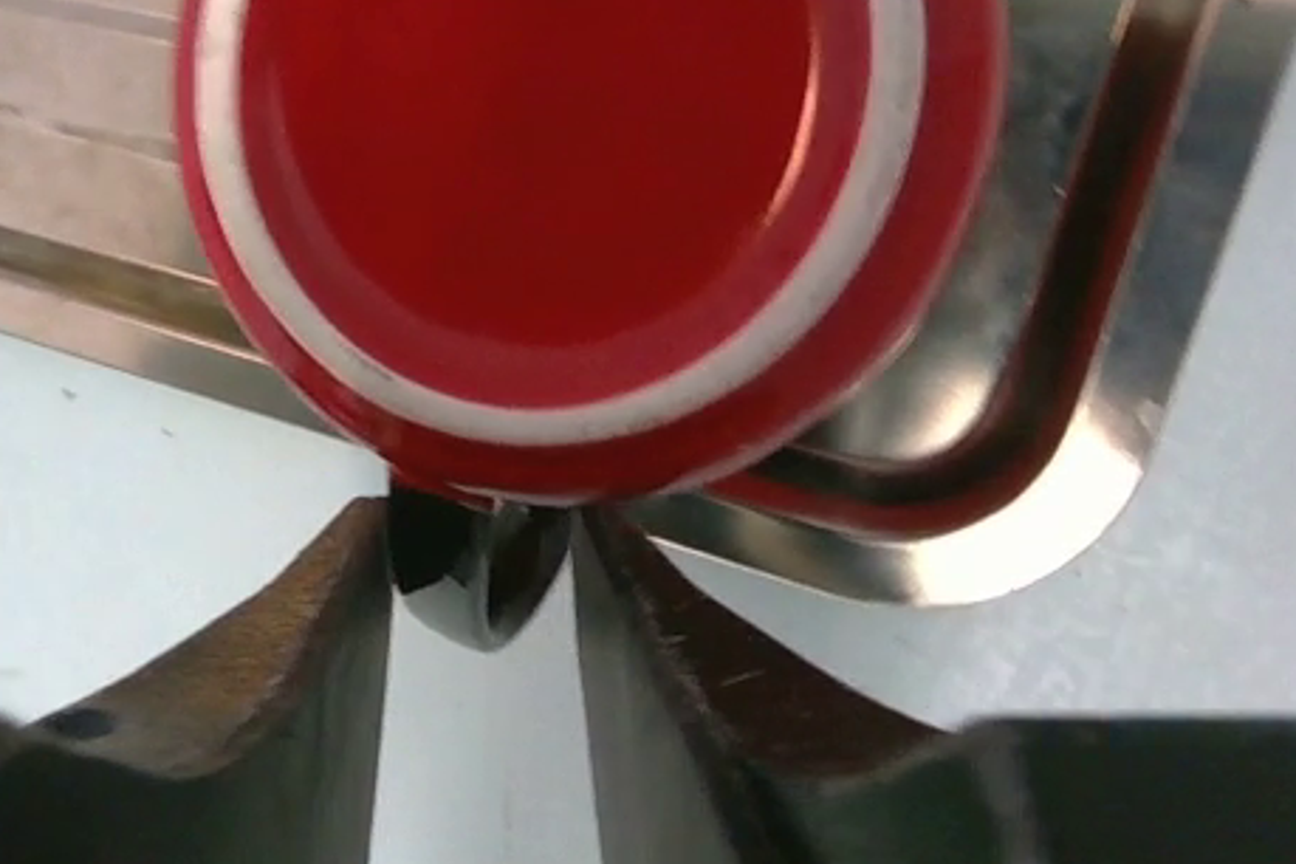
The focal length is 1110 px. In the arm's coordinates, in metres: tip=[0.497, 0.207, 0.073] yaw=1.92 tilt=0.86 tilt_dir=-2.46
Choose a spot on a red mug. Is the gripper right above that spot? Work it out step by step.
Red mug: pixel (594, 40)
Where the gripper would land: (481, 525)
Offset right in the picture ≈ 0.022 m
Offset up in the picture ≈ 0.057 m
Picture right, in the arm's axes = (cos(yaw), sin(yaw)) = (cos(1.92), sin(1.92)) = (-0.342, 0.940)
Picture up, in the arm's axes = (-sin(yaw), cos(yaw)) = (-0.940, -0.342)
Move = offset right · picture right + offset up · picture up = 0.022 · (-0.342, 0.940) + 0.057 · (-0.940, -0.342) = (-0.061, 0.001) m
Target = tip + move = (0.497, 0.207) + (-0.061, 0.001) = (0.436, 0.208) m
Distance to move = √((-0.061)² + 0.001²) = 0.061 m
Lined up (within 0.02 m)? 0.061 ≥ 0.02, so no
